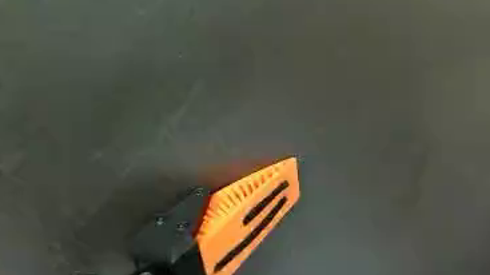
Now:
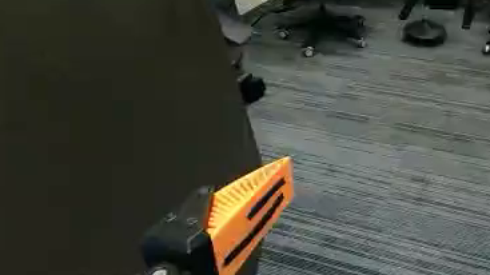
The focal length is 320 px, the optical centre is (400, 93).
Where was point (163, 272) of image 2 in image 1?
on the gripper
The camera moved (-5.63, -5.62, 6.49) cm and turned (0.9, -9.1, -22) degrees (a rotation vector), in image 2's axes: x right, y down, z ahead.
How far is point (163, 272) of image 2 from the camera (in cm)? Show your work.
In image 1: it moves with the camera, so can't triangulate
Estimated depth ≈ 10.3 cm
